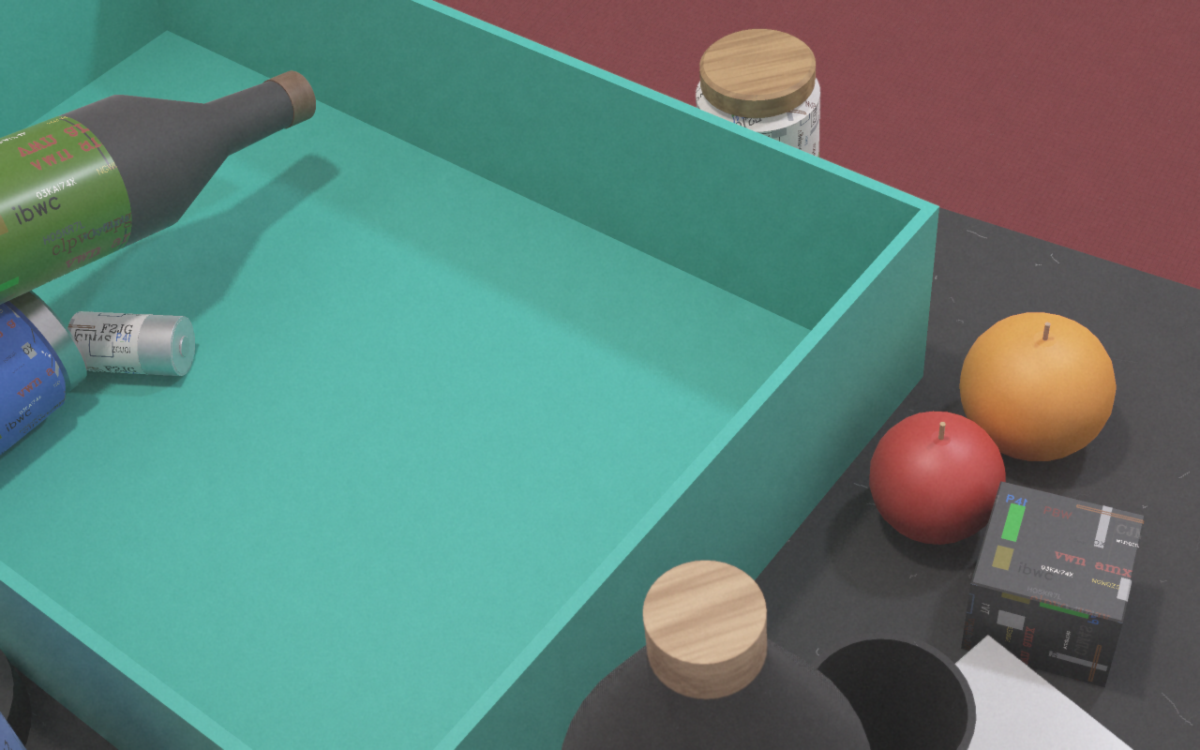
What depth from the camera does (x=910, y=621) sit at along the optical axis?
0.75 m

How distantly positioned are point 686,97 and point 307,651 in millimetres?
1889

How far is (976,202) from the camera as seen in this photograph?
2322 millimetres

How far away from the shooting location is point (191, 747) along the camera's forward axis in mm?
631

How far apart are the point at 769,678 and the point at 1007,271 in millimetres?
541

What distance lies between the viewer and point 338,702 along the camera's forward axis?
742mm

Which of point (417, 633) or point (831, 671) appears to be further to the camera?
point (417, 633)

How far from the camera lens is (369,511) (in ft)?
2.68

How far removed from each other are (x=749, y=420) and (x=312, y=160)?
435 mm

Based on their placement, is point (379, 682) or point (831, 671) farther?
point (379, 682)

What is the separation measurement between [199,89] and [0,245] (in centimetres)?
31.7

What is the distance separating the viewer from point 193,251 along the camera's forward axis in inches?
37.82

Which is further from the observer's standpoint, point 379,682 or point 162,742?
point 379,682

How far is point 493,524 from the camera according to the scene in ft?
2.64

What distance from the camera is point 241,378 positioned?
2.909 ft

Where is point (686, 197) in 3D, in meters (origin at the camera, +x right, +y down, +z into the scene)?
(0.047, -0.096, 0.869)

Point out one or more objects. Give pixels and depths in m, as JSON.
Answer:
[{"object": "bottle", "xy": [122, 172], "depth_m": 0.827}]

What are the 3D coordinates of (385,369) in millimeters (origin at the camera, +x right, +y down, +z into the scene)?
(-117, -3, 882)
